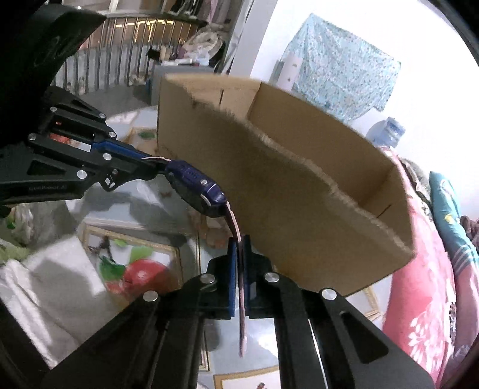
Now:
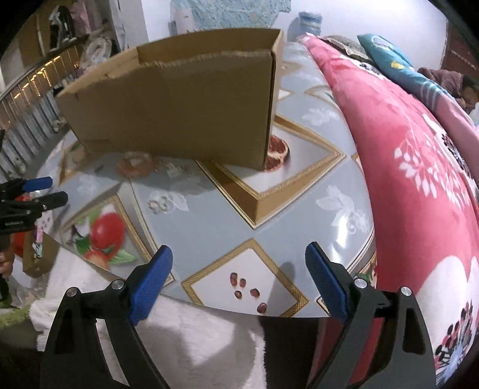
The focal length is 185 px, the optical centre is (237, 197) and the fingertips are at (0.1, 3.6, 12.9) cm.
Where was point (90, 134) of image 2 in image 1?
[176, 149]
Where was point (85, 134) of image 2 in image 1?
[170, 143]
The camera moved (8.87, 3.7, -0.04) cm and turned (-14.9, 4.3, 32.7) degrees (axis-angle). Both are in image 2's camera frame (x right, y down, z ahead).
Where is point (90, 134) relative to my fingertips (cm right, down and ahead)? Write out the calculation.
Match in image 1: (176, 149)
Lens distortion: too large to triangulate
Depth ≈ 18.7 cm
Right of the camera ≈ -20.7 cm
Down from the camera ≈ -9.0 cm
Offset = (right, down, depth) - fingertips = (-20.7, -9.0, 18.7) - (0.1, 3.6, 12.9) = (-20.8, -12.6, 5.8) cm
If I closed now, would that point be between the fingertips? no
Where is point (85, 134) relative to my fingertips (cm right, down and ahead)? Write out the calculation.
Match in image 1: (170, 143)
Lens distortion: too large to triangulate
Depth ≈ 19.1 cm
Right of the camera ≈ -22.5 cm
Down from the camera ≈ -9.4 cm
Offset = (right, down, depth) - fingertips = (-22.5, -9.4, 19.1) - (0.1, 3.6, 12.9) = (-22.6, -13.0, 6.2) cm
If I closed now, would that point be between the fingertips? no
